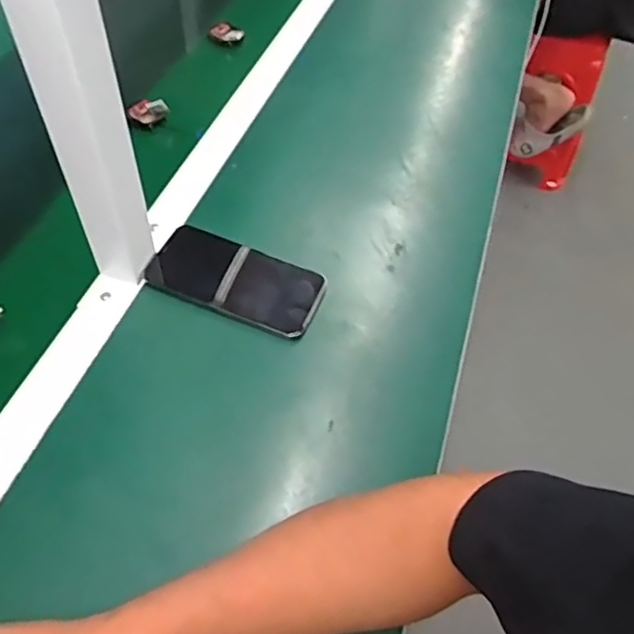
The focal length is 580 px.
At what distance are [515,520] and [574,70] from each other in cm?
132.0

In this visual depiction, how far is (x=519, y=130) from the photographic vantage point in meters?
1.448

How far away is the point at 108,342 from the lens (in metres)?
0.499

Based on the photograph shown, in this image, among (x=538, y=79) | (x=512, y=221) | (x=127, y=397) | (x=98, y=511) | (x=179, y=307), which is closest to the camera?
(x=98, y=511)

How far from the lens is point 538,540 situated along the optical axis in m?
0.323

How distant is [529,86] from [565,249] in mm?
424

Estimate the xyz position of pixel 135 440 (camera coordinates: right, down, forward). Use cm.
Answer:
(-13.9, 9.5, 44.8)

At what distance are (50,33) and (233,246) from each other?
24.6cm

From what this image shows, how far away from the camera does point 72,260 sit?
53.2cm

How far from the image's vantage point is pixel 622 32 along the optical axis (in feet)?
4.226

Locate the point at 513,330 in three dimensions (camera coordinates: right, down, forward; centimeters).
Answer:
(50.1, 3.5, 149.2)

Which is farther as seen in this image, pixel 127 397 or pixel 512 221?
pixel 512 221

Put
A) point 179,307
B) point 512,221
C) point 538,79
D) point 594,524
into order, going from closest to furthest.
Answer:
1. point 594,524
2. point 179,307
3. point 538,79
4. point 512,221

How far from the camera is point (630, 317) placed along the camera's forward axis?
151.6 centimetres

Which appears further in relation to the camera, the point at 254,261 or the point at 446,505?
the point at 254,261

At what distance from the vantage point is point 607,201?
1.627 meters

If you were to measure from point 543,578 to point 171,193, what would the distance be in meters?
0.483

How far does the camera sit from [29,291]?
1.700 feet

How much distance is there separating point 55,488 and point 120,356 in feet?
0.380

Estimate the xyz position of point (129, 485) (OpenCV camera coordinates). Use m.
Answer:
(-0.137, 0.123, 0.428)

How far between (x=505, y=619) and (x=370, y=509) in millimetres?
95

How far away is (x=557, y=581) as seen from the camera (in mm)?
316

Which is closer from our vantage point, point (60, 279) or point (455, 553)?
point (455, 553)
